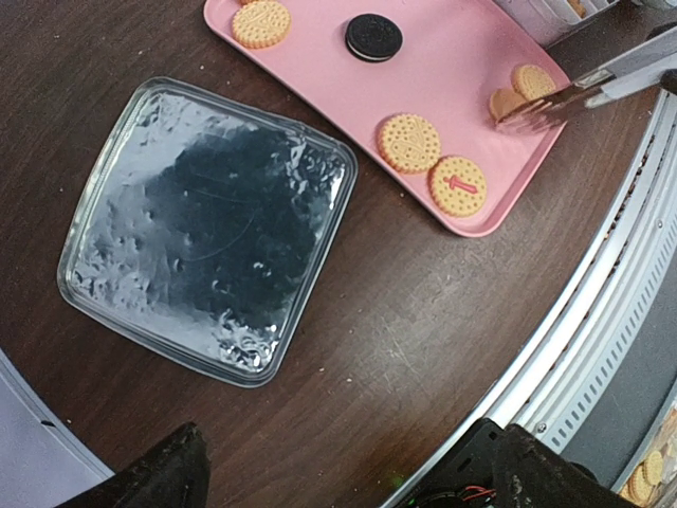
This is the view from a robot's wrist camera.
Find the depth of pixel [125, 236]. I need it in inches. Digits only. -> 8.9
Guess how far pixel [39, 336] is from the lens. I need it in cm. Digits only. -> 21.2
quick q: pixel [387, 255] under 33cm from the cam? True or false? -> true
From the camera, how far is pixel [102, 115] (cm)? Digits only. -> 22.3
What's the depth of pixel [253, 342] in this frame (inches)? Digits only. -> 9.4
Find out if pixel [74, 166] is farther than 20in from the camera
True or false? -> false
